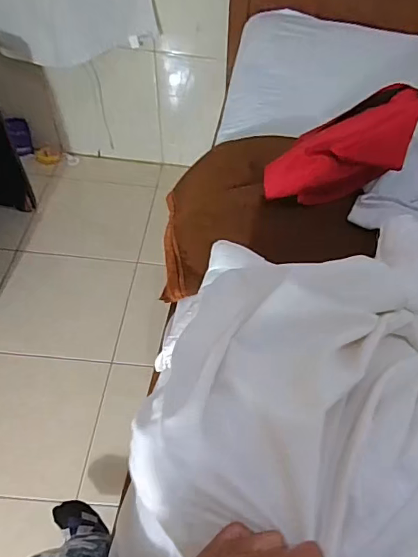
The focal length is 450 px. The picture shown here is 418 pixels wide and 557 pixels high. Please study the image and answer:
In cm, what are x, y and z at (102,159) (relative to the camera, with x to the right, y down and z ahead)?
(-41.6, -45.0, 196.7)

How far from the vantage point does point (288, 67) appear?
123.7 cm

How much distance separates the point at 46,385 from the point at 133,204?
31.77 inches

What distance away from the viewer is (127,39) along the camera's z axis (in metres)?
1.66

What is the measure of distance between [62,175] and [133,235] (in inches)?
17.30

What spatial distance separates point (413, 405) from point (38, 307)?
4.404 ft

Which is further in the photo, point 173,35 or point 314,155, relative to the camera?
point 173,35

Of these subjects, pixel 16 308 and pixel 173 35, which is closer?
pixel 16 308

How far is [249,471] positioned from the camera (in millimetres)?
272

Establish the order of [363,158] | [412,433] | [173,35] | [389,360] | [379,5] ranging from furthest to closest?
1. [173,35]
2. [379,5]
3. [363,158]
4. [389,360]
5. [412,433]

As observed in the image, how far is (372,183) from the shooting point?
84.0 centimetres

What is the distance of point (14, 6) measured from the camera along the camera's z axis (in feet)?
5.36

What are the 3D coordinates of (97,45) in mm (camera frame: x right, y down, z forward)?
(-356, -743, 1694)

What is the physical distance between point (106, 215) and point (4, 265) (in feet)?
1.34

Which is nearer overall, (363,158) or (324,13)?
(363,158)

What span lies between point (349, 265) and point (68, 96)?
1632mm

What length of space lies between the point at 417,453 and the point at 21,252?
1520mm

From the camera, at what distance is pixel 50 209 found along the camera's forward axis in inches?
69.17

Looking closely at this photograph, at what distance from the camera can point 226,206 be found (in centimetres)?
87.0

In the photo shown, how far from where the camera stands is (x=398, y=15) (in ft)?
4.69

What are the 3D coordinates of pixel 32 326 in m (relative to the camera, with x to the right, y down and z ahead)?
(-0.536, 0.161, 1.418)

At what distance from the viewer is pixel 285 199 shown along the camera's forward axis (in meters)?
0.82

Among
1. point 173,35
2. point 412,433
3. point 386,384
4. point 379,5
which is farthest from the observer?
point 173,35
